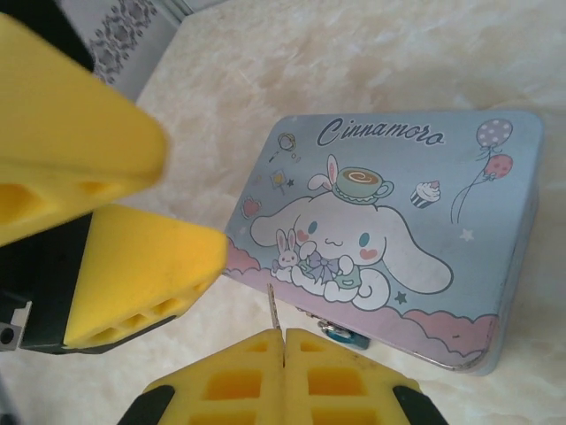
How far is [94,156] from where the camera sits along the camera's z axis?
0.063 metres

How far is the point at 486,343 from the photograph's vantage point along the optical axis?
5.43 inches

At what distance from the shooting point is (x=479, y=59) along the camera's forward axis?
0.924 feet

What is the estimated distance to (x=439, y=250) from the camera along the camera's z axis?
163 mm

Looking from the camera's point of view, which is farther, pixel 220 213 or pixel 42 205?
pixel 220 213

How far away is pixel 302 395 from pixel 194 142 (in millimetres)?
454

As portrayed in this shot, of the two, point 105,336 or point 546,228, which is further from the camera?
point 546,228

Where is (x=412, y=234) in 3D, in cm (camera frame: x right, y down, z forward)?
(6.5, 0.9, 17.3)

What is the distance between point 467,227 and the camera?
16.0 cm

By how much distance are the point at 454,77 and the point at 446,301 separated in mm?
217

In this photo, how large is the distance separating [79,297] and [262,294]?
192mm

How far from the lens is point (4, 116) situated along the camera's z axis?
0.055m

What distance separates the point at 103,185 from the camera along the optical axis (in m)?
0.069

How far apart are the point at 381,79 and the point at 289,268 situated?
226 mm

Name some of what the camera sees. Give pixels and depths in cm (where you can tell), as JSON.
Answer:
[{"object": "small blue padlock", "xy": [340, 335], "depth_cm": 21.2}, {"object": "pastel-blue cartoon tin", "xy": [416, 177], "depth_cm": 18.5}, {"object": "key", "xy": [272, 308]}]

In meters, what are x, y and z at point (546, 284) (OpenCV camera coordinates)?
(0.150, 0.039, 0.195)

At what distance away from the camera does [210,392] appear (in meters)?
0.068
